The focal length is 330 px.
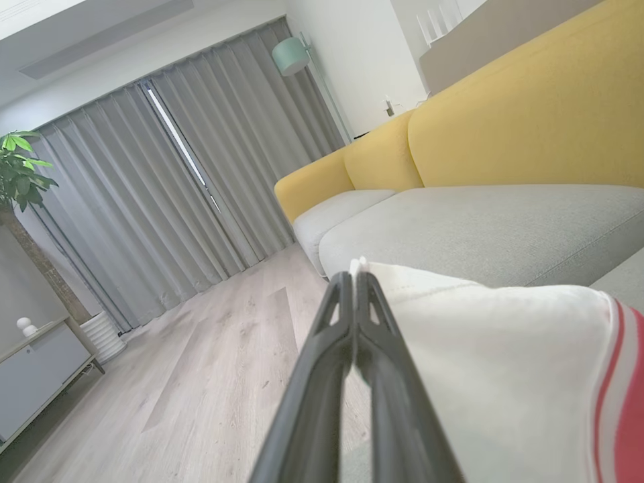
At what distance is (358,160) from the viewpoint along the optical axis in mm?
2237

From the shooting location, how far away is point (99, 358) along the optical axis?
2637mm

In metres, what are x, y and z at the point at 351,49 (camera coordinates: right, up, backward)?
(0.203, 1.311, -2.260)

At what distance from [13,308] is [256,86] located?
2705 mm

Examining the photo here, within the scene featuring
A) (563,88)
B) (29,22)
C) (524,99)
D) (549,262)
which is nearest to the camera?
(549,262)

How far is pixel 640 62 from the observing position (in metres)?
0.502

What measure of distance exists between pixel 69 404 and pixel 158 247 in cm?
161.5

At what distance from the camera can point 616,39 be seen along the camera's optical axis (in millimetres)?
533

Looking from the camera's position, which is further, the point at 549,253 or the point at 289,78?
the point at 289,78

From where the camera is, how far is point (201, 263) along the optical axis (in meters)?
3.487

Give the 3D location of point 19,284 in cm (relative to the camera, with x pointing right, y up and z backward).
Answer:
(-227.3, -32.7, -256.5)

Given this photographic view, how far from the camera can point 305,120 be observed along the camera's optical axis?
3444 mm

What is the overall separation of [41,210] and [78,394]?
1887 millimetres

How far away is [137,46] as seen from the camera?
308.8 cm

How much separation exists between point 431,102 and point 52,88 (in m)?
3.413

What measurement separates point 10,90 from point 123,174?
103.7cm

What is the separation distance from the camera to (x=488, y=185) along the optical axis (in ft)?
3.187

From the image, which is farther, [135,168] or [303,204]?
[135,168]

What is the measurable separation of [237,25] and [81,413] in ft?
10.913

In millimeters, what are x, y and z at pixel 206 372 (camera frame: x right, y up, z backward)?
(-546, -627, -1579)

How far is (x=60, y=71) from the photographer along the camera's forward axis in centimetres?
296.5

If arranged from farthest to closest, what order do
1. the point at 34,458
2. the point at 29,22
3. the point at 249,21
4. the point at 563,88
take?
the point at 249,21 > the point at 29,22 > the point at 34,458 > the point at 563,88

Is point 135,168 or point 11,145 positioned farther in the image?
point 135,168
